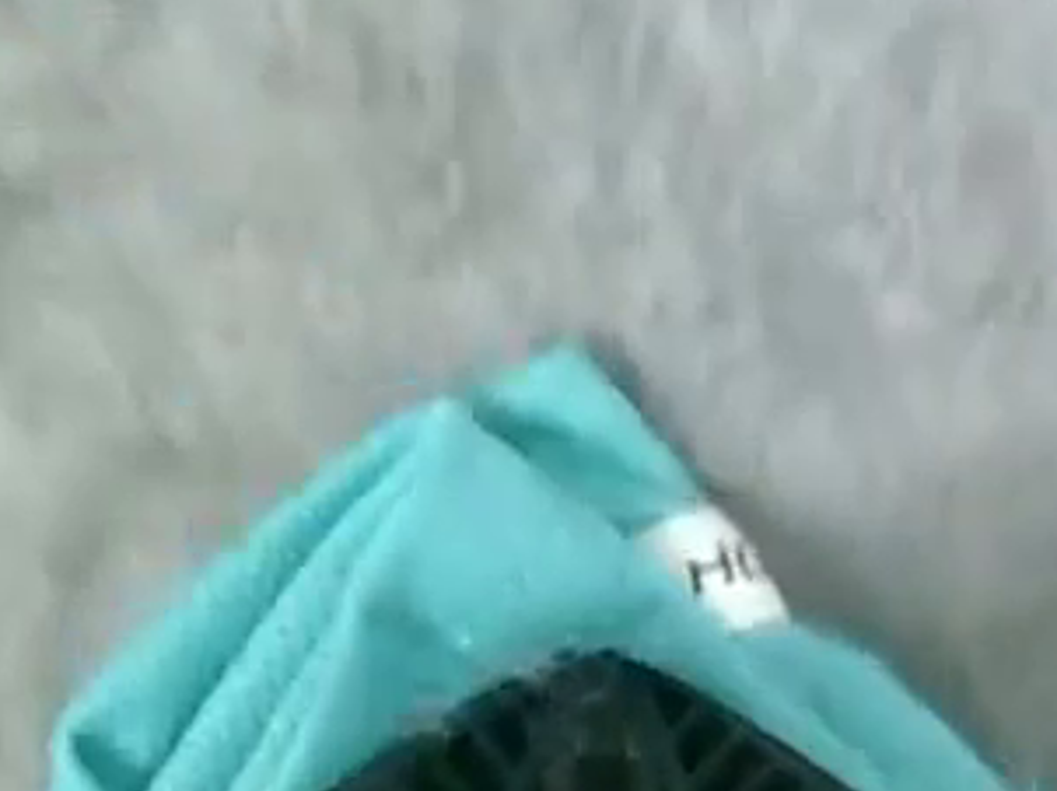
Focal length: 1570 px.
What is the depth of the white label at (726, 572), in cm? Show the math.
Actual size ~ 1.2 cm
Edges: (669, 515), (778, 624)
Size in pixels = sqrt((778 - 669)**2 + (624 - 515)**2) = 154 px
Distance = focal length * actual size / size in pixels = 1570 * 1.2 / 154 = 12.2 cm
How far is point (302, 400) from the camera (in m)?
0.118
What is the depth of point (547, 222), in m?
0.118
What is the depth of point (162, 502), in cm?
11.9
